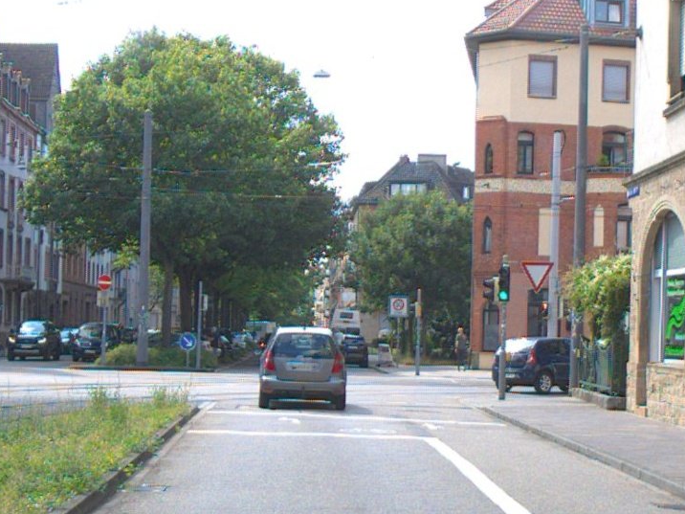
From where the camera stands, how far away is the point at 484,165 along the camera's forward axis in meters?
70.2

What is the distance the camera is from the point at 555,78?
7023cm

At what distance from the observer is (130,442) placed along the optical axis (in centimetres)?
1799

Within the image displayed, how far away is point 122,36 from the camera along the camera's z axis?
80.3m

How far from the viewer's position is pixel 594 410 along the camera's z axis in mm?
30981

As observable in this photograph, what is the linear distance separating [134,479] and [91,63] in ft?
217

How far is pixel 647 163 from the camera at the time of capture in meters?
30.3

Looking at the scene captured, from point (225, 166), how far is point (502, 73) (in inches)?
565

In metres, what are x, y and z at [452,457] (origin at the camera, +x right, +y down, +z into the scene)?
(1.38, 2.39, 19.33)

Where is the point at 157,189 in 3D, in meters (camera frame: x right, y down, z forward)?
(-7.44, -2.56, 62.21)

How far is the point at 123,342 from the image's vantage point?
68624 millimetres

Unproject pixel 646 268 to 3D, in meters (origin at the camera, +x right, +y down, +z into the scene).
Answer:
(5.99, 0.21, 30.55)

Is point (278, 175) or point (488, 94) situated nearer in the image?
point (488, 94)

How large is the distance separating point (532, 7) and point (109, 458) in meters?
57.4

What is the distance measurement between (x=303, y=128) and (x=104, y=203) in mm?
14168

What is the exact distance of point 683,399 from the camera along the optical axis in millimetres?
26785

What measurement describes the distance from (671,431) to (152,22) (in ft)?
191

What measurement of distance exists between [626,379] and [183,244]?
37837mm

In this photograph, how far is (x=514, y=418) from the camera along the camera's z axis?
95.9 feet
